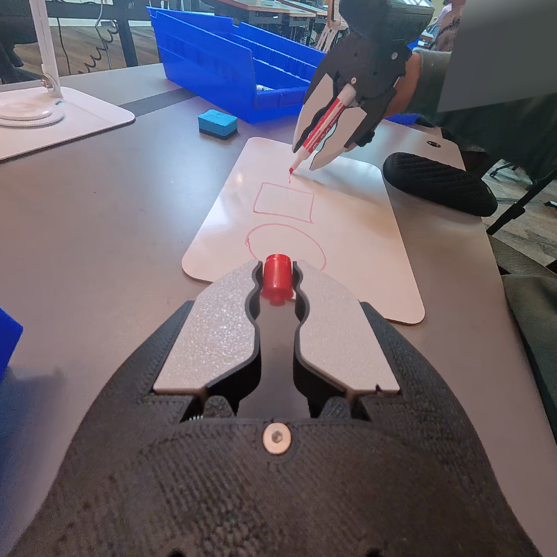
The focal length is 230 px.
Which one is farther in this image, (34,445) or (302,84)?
(302,84)

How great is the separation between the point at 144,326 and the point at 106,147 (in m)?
0.276

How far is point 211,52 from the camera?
0.401 meters

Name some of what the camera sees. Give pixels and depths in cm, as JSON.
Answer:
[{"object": "red circle", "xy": [286, 238], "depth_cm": 25.4}, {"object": "red marker cap", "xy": [276, 281], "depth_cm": 12.6}, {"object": "black armrest", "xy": [440, 186], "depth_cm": 36.1}, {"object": "white whiteboard", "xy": [355, 241], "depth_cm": 27.2}, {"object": "red square", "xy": [283, 202], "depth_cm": 29.6}, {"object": "blue eraser", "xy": [217, 123], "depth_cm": 36.6}]

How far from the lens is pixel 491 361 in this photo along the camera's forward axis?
203 mm

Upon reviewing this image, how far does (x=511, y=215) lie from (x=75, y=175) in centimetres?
123.8

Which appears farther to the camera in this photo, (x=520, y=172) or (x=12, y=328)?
(x=520, y=172)

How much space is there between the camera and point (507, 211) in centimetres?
86.5

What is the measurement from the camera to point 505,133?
0.312 metres

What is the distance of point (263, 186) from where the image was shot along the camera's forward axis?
0.310 meters

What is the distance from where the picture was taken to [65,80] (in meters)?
0.414

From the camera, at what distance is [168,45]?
0.459m

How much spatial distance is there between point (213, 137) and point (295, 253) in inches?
10.73

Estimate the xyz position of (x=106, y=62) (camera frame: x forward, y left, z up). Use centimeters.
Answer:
(260.1, 191.0, 240.7)

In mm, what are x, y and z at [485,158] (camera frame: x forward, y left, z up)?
(777, -688, 398)

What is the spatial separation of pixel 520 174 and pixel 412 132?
3500 millimetres

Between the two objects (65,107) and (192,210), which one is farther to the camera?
(65,107)

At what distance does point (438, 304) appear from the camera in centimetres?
23.3
